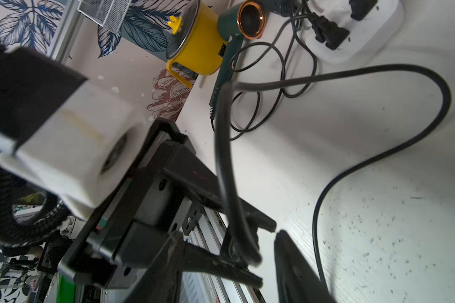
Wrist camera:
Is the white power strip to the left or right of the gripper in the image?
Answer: right
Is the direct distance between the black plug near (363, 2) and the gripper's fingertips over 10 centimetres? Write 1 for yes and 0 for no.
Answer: 1
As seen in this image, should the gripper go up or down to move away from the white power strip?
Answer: down
